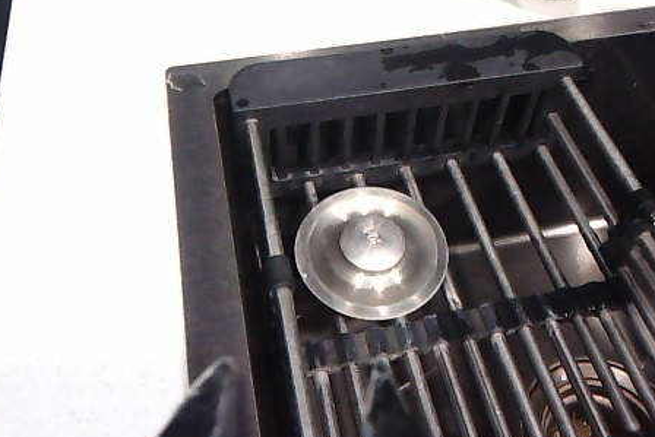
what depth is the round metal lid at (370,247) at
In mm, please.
366 mm
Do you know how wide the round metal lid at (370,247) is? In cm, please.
8.4 cm
